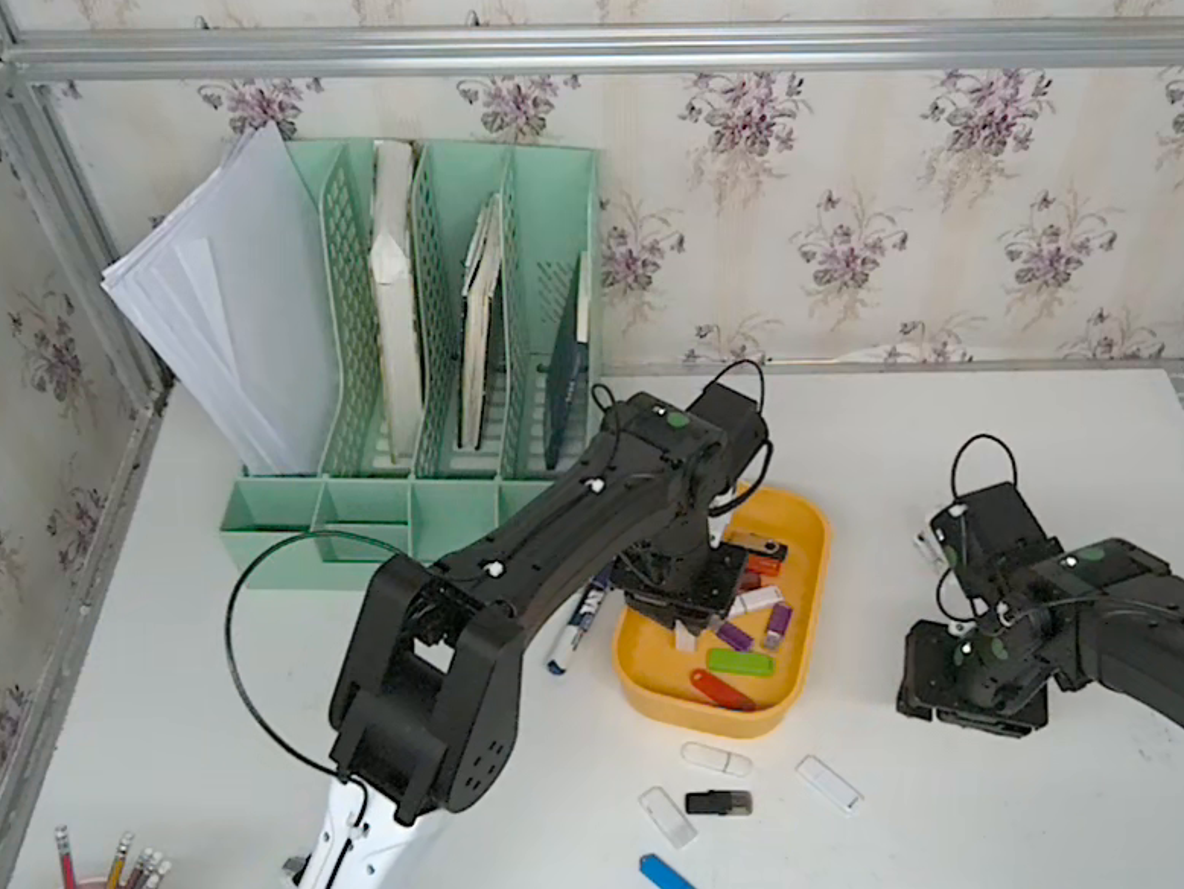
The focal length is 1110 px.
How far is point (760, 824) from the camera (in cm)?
90.9
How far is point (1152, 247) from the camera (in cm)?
116.4
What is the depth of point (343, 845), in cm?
62.6
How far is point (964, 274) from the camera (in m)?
1.198
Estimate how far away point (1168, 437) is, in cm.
120.0
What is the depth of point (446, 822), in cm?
64.0
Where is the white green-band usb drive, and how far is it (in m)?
(731, 761), 0.932 m
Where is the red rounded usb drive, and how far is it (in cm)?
(702, 679), 98.4 cm
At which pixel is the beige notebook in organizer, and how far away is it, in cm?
(486, 254), 103.0 cm
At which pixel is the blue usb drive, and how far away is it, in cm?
(650, 865), 88.2 cm
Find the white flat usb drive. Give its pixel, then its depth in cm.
(833, 792), 92.1 cm
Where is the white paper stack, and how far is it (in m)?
(235, 288), 0.965 m
